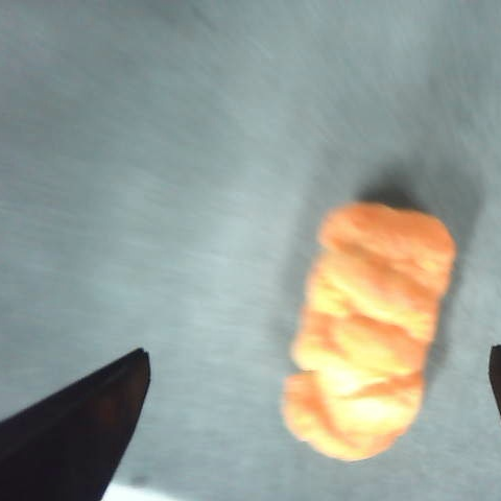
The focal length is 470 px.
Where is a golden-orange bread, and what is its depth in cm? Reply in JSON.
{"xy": [377, 284], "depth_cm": 18.7}
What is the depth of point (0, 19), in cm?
27.5
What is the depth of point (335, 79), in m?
0.227
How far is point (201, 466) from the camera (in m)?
0.251
